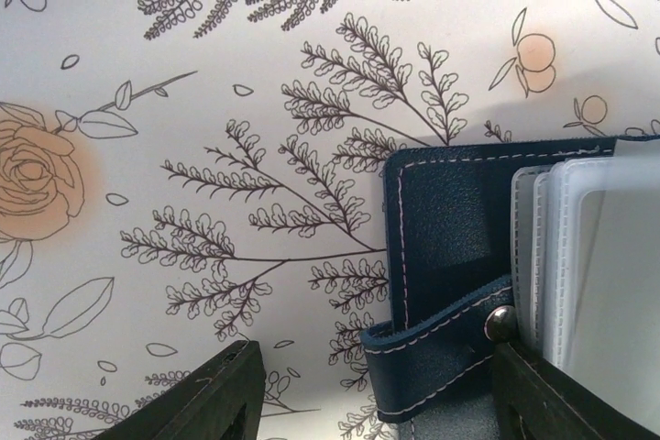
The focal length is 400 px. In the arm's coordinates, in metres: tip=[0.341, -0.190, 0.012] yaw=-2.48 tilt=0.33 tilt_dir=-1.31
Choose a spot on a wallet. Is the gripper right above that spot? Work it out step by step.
Wallet: at (450, 394)
Going straight down, the gripper lands at: (380, 362)
Offset right in the image ~ 0.016 m
Offset up in the image ~ -0.009 m
Image right, in the arm's axes = (cos(yaw), sin(yaw)) = (cos(-2.48), sin(-2.48)) = (-0.789, -0.614)
Image up, in the arm's axes = (-sin(yaw), cos(yaw)) = (0.614, -0.789)
Move = offset right * image right + offset up * image up = 0.016 * (-0.789, -0.614) + (-0.009) * (0.614, -0.789) = (-0.018, -0.003) m
Goal = tip + move = (0.341, -0.190) + (-0.018, -0.003) = (0.323, -0.193) m
Length of the move = sqrt((-0.018)**2 + (-0.003)**2) = 0.018 m
Lined up (within 0.02 m)? 0.018 < 0.02, so yes
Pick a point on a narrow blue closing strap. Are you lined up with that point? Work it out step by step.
Narrow blue closing strap: at (421, 357)
Going straight down, the gripper lands at: (380, 362)
Offset right in the image ~ 0.008 m
Offset up in the image ~ 0.004 m
Image right, in the arm's axes = (cos(yaw), sin(yaw)) = (cos(-2.48), sin(-2.48)) = (-0.789, -0.614)
Image up, in the arm's axes = (-sin(yaw), cos(yaw)) = (0.614, -0.789)
Move = offset right * image right + offset up * image up = 0.008 * (-0.789, -0.614) + 0.004 * (0.614, -0.789) = (-0.004, -0.008) m
Goal = tip + move = (0.341, -0.190) + (-0.004, -0.008) = (0.337, -0.198) m
Length of the move = sqrt((-0.004)**2 + (-0.008)**2) = 0.009 m
Lined up (within 0.02 m)? 0.009 < 0.02, so yes
